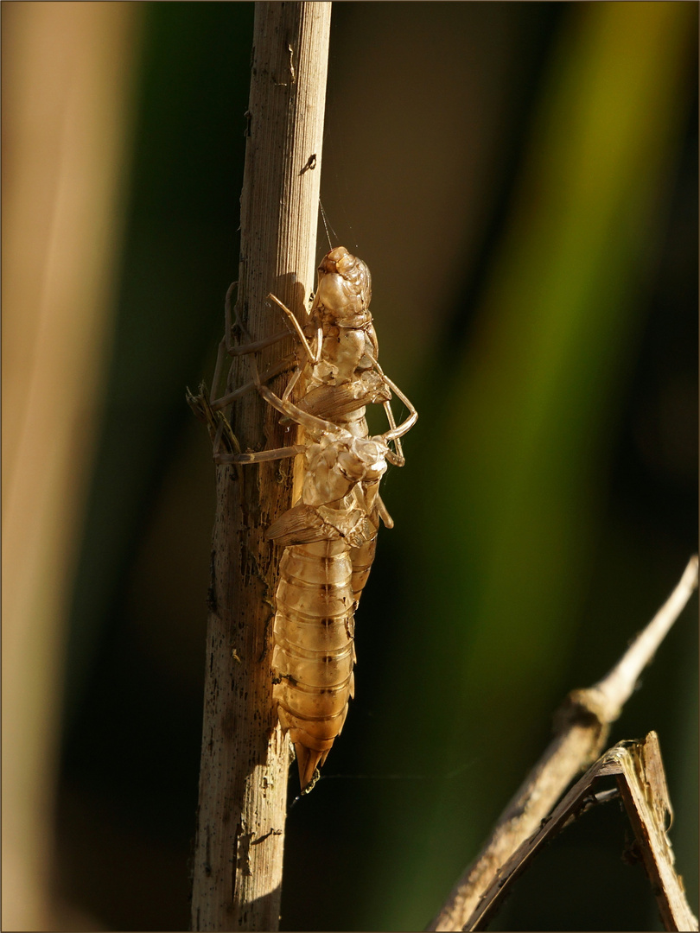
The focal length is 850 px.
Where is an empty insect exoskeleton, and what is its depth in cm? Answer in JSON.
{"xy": [326, 500], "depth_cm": 7.0}
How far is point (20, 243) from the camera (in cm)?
7.8
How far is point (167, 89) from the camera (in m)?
0.086
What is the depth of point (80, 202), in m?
0.081
